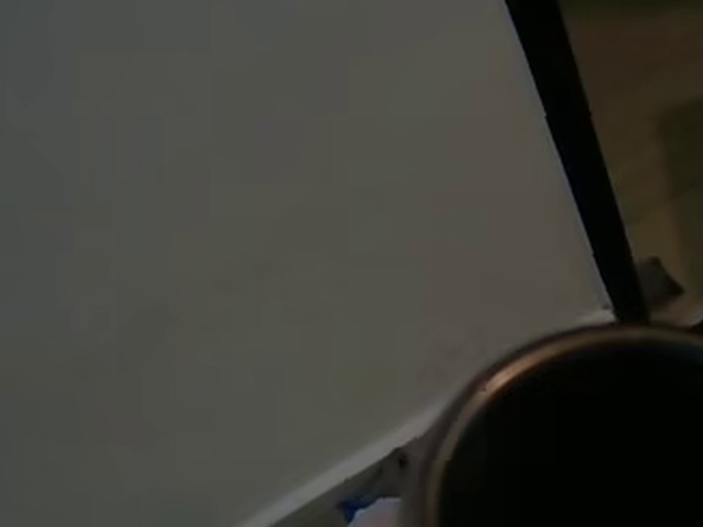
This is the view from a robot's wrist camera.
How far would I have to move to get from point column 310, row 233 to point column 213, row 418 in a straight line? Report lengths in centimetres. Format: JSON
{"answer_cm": 17.2}
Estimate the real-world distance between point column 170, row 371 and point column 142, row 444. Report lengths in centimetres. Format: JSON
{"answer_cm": 7.4}
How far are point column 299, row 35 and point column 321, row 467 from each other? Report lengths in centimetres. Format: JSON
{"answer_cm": 38.2}
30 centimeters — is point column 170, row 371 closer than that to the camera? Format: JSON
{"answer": false}
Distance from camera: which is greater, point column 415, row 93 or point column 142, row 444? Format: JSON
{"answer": "point column 142, row 444"}
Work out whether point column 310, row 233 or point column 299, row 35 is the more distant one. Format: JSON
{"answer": "point column 310, row 233"}
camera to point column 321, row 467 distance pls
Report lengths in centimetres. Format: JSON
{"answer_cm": 72.4}
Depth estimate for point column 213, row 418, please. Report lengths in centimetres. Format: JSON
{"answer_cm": 64.4}
